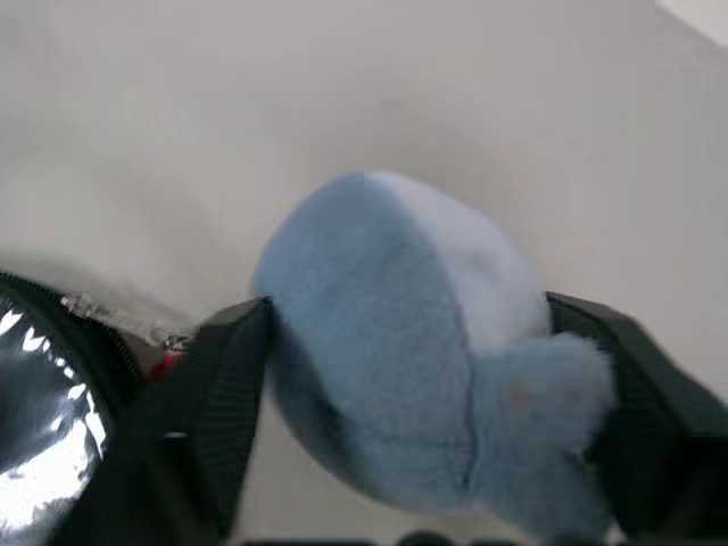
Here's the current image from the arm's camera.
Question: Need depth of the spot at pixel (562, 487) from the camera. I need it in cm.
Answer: Looks like 6.7cm.

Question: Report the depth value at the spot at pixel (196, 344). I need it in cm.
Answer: About 7.5cm.

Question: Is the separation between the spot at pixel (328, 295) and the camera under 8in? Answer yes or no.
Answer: yes

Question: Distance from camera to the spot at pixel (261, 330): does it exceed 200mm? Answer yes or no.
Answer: no

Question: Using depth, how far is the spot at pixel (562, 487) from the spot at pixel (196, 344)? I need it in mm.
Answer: The distance is about 62mm.

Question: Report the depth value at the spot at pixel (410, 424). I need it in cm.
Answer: Estimated at 7.6cm.

